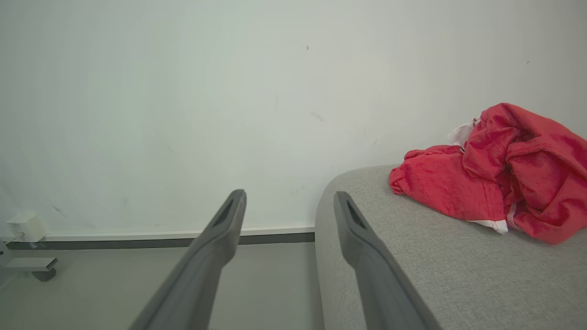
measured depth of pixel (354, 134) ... 63.0 centimetres.
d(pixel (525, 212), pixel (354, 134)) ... 41.9 centimetres.
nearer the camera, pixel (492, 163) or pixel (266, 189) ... Pixel (492, 163).
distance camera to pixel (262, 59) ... 54.9 centimetres.
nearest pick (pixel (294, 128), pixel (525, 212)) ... Pixel (525, 212).
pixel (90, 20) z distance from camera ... 50.3 centimetres.
